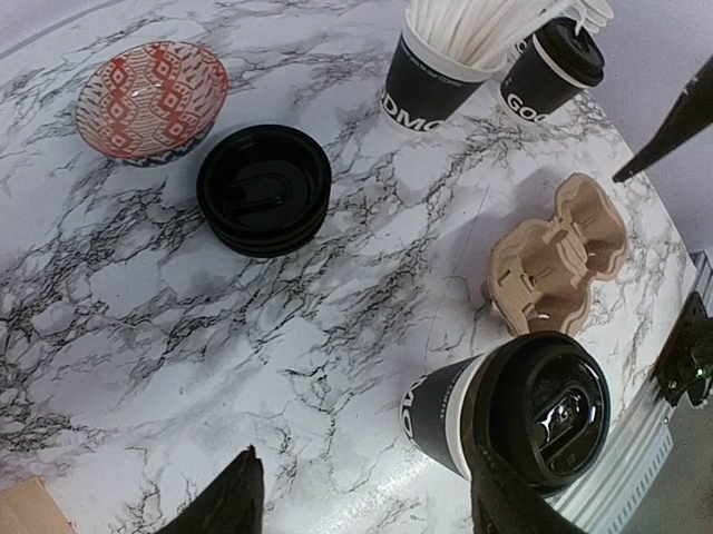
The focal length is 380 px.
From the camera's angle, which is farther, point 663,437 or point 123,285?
point 663,437

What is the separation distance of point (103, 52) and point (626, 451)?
706 mm

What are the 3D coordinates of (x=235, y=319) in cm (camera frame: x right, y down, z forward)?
(-8.9, 3.2, 25.1)

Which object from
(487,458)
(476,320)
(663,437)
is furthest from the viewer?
(663,437)

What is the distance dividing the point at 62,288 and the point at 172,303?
92 millimetres

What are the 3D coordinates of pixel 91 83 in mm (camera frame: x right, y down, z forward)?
(-207, -145, 210)

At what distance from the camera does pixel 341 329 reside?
0.271 m

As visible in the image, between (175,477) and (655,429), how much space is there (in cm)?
51.0

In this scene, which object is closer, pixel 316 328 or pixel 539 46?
pixel 316 328

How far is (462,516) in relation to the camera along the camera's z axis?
0.254 metres

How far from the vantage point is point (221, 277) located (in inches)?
10.09

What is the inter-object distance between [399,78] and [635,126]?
0.498 m

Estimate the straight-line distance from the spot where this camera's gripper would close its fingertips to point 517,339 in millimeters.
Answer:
112

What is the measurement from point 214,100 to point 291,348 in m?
0.195

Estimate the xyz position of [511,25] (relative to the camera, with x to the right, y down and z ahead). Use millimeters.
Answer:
(114, -192, 231)

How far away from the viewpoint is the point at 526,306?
1.044 feet

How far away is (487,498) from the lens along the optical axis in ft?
0.252

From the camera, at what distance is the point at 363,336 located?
0.898 ft

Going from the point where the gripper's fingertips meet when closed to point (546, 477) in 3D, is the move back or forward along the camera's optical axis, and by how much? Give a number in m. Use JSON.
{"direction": "forward", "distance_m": 0.047}

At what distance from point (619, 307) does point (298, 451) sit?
14.60 inches

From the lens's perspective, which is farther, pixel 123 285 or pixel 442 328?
pixel 442 328

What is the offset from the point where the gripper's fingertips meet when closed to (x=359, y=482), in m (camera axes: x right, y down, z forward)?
(-0.004, 0.096, 0.150)

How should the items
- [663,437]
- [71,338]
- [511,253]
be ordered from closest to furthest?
[71,338]
[511,253]
[663,437]

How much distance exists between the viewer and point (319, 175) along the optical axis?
240mm

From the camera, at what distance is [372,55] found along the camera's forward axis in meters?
0.358

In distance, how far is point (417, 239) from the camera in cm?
30.8

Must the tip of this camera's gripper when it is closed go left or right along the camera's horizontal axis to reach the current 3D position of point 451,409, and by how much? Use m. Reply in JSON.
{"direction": "right", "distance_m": 0.042}
